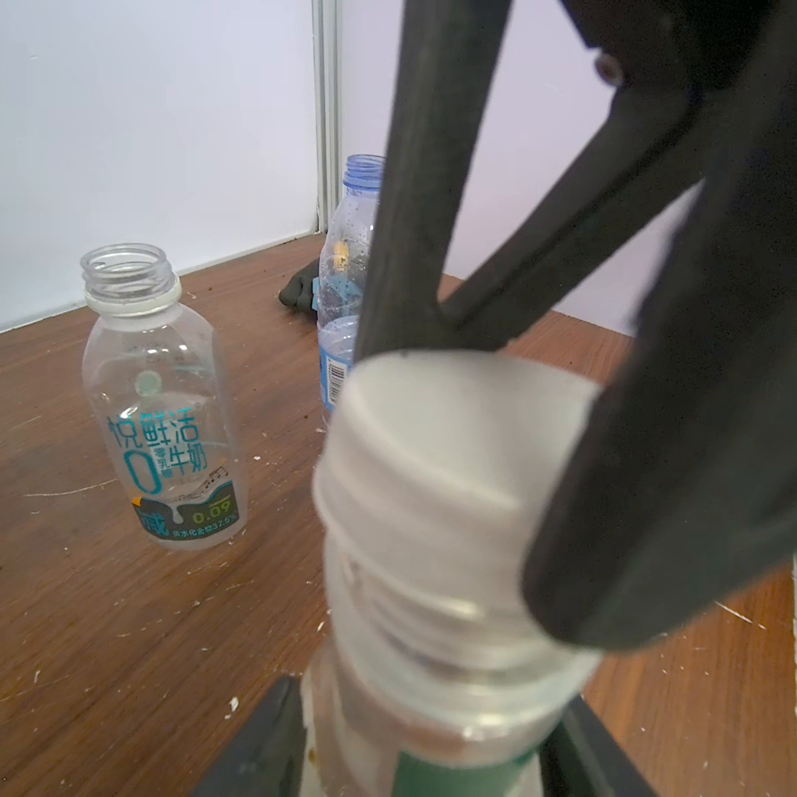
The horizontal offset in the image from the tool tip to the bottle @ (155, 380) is 0.124 m left.
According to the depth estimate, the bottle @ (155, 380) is 0.217 m from the camera.
